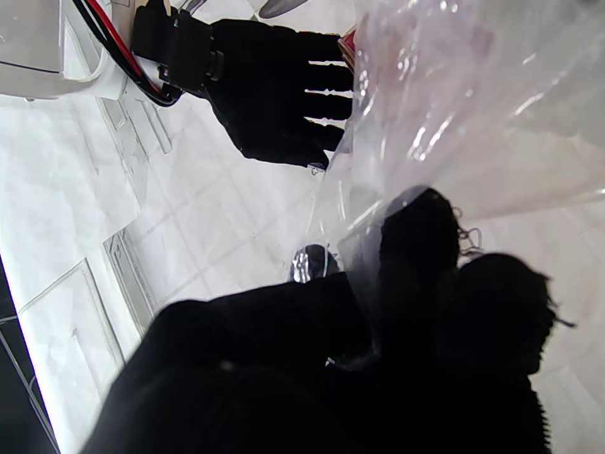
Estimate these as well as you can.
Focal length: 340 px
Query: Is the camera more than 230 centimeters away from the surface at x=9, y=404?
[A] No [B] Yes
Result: [A] No
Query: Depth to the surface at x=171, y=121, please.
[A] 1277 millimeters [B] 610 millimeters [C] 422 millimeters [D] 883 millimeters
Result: [B] 610 millimeters
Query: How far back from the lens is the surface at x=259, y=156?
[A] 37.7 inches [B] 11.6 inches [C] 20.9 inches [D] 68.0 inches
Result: [B] 11.6 inches
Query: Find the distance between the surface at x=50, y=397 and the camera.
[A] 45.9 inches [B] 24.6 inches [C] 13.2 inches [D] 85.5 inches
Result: [B] 24.6 inches
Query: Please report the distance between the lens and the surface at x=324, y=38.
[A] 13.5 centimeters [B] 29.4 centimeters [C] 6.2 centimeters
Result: [B] 29.4 centimeters
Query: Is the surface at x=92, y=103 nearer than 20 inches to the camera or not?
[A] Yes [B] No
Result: [B] No
